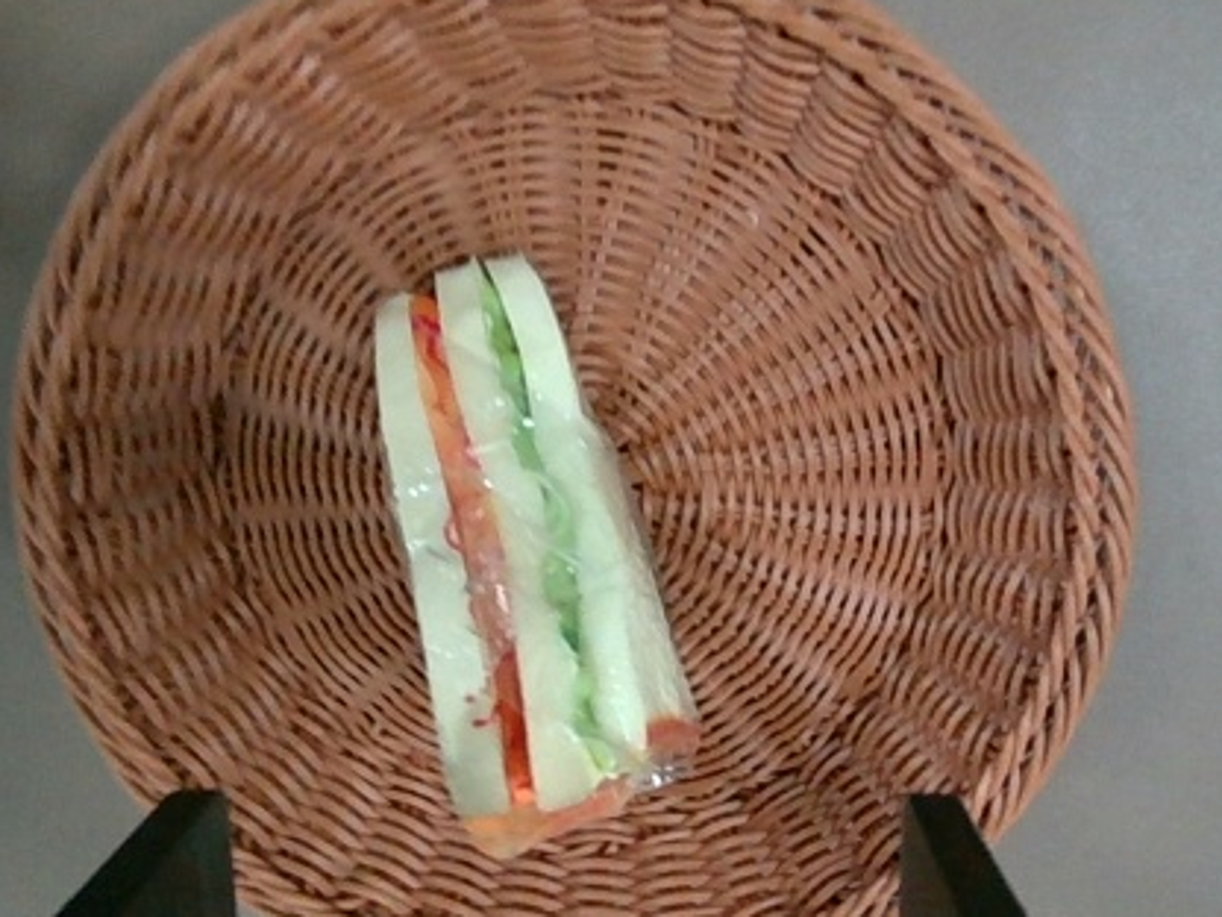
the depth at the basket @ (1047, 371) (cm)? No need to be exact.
Roughly 28 cm.
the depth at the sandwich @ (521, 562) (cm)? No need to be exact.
Roughly 25 cm.
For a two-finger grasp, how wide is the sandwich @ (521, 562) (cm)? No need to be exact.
I'd put it at 5 cm.
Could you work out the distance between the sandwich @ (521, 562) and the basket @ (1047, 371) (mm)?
Estimated: 138 mm.
